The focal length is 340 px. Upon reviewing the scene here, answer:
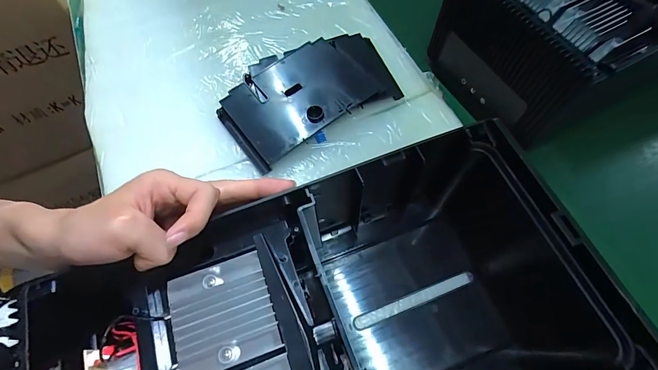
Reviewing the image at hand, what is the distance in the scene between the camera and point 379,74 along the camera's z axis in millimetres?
465

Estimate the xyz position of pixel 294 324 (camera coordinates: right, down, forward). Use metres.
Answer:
(-0.022, 0.088, 0.214)

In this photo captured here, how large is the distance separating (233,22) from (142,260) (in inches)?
16.55

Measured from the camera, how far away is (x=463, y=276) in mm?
333

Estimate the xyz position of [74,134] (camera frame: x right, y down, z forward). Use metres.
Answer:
(-0.539, -0.108, 0.719)

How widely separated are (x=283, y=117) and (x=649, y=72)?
45.5cm

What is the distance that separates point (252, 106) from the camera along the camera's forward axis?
0.43 meters

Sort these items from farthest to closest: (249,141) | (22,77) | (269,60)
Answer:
1. (22,77)
2. (269,60)
3. (249,141)

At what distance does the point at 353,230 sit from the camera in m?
0.35

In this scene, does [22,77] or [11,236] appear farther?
[22,77]

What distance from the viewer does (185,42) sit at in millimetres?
503

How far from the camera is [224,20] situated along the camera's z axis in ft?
1.70

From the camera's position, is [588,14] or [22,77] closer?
[588,14]

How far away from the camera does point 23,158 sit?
0.70 m

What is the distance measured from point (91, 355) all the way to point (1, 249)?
0.10 m

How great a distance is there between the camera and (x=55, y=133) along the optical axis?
704 millimetres

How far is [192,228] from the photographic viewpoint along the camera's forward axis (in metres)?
0.21

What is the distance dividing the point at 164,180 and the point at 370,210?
19.7 cm

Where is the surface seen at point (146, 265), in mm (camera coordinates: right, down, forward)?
(-119, 52, 221)

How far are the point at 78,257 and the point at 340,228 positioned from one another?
0.708 feet

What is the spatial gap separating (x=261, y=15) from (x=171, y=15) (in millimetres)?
143

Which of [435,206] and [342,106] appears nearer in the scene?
[435,206]

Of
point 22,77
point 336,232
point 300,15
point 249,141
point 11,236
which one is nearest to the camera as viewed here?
point 11,236
